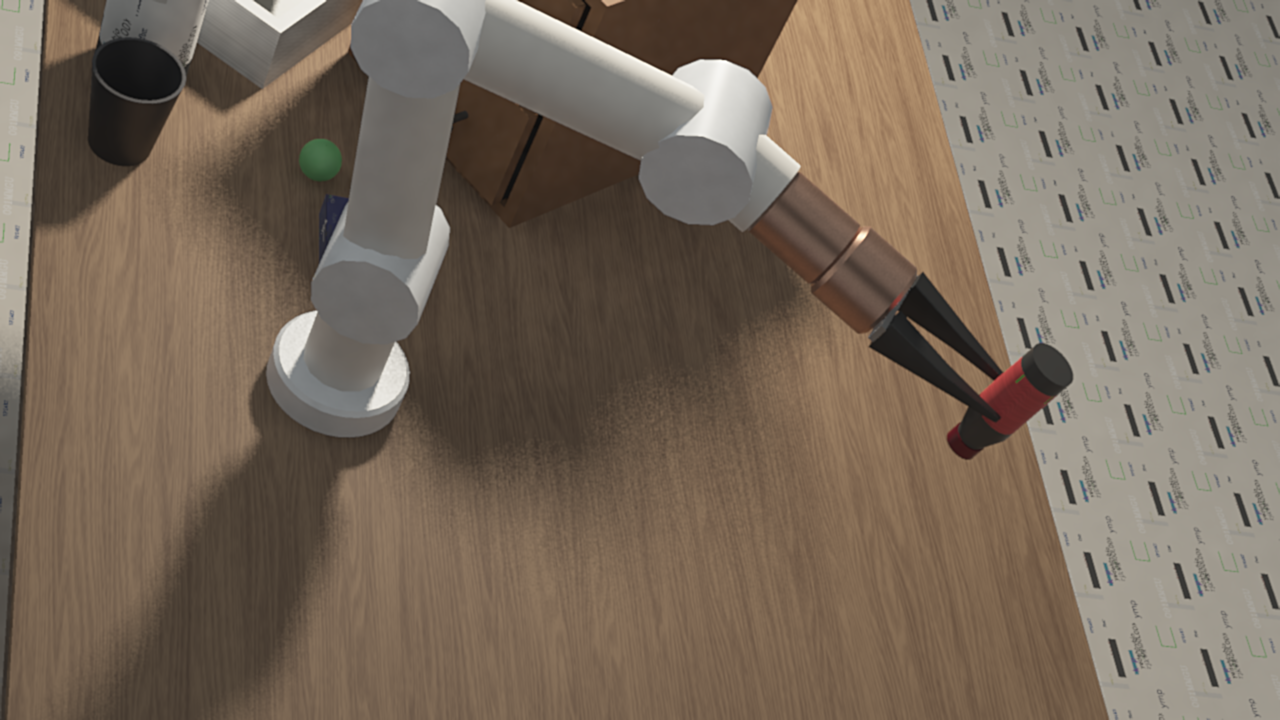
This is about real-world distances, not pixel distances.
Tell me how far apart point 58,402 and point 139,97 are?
13.79 inches

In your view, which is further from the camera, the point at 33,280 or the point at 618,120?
the point at 33,280

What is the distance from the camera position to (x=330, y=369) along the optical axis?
2085mm

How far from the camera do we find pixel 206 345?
2129mm

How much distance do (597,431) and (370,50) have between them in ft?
1.72

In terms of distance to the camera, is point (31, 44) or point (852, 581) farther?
point (31, 44)

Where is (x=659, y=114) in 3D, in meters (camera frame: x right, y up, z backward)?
(0.015, 0.193, -1.918)

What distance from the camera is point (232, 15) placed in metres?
2.33

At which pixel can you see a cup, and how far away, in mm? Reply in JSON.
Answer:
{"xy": [131, 98], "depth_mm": 2158}

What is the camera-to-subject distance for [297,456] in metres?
2.08

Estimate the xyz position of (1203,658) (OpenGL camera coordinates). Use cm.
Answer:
(83.8, -44.4, -363.7)

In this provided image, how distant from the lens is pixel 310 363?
2100 millimetres

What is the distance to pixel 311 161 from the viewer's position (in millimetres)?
2278

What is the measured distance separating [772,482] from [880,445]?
0.14 metres

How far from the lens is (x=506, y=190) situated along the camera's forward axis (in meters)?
2.35

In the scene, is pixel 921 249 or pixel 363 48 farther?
pixel 921 249

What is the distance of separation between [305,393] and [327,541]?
13.4 centimetres

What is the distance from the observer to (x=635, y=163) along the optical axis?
2.44m
